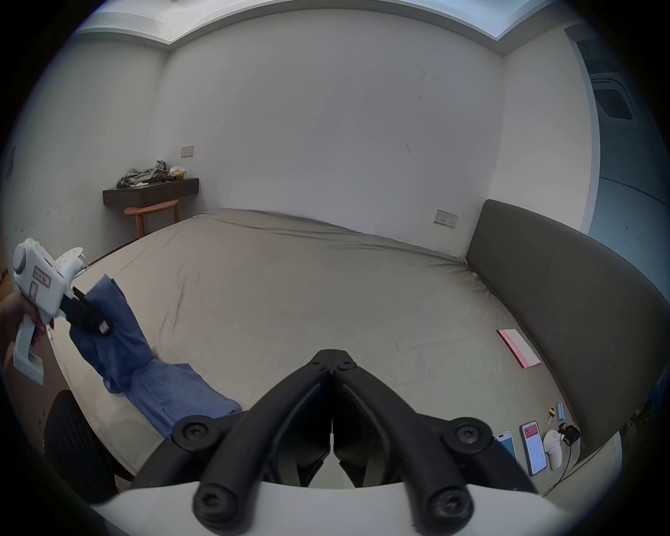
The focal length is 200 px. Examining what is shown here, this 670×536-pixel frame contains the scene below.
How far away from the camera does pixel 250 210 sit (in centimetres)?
139.0

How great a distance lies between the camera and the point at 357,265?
889 mm

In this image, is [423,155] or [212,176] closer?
[423,155]

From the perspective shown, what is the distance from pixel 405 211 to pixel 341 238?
1.651 feet

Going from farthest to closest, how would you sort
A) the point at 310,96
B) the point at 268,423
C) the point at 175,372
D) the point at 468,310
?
1. the point at 310,96
2. the point at 468,310
3. the point at 175,372
4. the point at 268,423

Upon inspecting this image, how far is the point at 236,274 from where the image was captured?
0.65 m

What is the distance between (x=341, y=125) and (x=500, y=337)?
1435mm

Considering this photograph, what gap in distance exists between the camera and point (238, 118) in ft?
3.59

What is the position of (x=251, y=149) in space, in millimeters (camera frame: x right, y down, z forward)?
(-617, -872, 1201)

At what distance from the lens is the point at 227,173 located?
1.29 meters

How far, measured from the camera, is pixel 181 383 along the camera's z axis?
0.27 metres

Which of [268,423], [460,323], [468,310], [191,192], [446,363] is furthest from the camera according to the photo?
[191,192]

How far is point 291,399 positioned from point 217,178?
174.9 centimetres

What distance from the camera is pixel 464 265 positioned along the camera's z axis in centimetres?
119.5

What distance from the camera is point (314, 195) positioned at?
1302 millimetres

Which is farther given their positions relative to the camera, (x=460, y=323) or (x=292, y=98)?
(x=292, y=98)

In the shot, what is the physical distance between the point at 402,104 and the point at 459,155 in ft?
1.69

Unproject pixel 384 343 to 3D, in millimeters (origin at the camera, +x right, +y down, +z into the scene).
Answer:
(131, 203, 498)

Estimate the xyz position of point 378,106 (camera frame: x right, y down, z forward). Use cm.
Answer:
(28.0, -104.4, 98.2)

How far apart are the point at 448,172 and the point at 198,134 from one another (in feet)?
6.52

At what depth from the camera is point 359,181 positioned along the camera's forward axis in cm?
122.3

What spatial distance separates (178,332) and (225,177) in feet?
4.51

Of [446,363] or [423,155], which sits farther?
[423,155]
